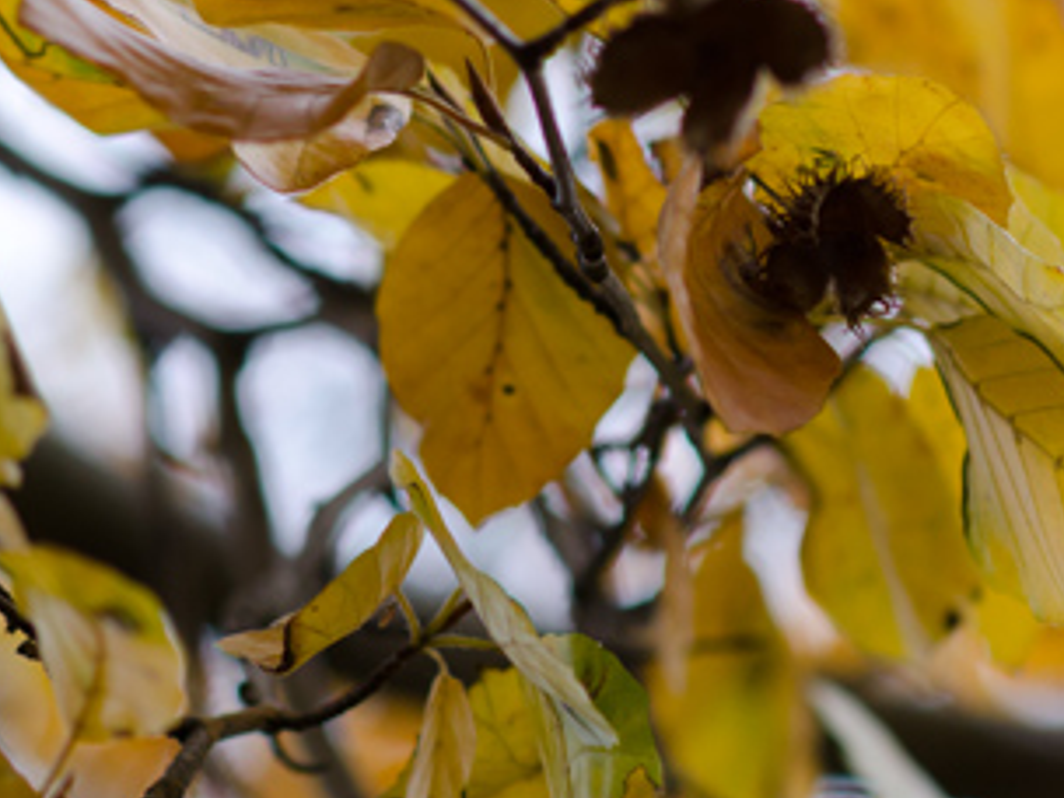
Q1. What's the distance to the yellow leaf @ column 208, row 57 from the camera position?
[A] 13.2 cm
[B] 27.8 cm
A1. [B]

